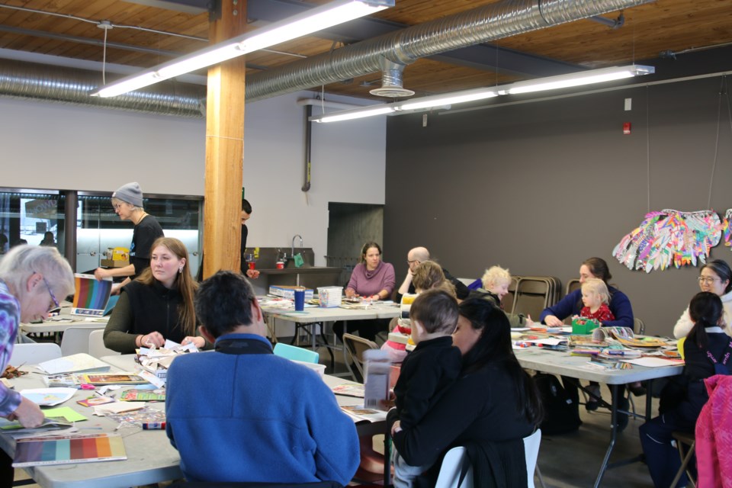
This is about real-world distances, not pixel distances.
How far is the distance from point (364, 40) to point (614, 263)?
12.5ft

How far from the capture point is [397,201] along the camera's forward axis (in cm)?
1109

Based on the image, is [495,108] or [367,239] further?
[367,239]

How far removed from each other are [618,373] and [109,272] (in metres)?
3.87

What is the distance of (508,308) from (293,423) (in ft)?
23.8

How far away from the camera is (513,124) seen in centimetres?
936

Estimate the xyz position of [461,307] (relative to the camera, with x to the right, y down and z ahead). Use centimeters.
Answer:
(38, 25, 289)

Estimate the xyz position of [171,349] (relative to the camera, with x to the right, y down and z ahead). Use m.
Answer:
(-0.99, 0.53, 3.67)

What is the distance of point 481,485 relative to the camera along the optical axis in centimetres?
250

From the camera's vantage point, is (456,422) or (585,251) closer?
(456,422)

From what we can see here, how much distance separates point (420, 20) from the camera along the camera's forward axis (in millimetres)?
6910

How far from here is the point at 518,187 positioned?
930 cm

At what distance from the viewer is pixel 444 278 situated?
18.3ft

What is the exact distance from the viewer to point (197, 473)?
2.11 metres

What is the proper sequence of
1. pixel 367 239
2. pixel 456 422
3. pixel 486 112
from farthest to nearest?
pixel 367 239, pixel 486 112, pixel 456 422

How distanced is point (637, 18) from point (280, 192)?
5293 millimetres

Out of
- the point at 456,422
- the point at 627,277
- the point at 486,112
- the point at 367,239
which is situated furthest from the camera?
the point at 367,239

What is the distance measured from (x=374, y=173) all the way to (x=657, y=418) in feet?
24.4

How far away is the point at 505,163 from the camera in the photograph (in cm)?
947

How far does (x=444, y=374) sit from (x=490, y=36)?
12.6ft

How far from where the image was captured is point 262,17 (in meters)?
6.34

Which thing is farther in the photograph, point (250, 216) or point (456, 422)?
point (250, 216)

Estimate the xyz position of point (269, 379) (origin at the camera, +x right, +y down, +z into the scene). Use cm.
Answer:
(-28, 39, 209)
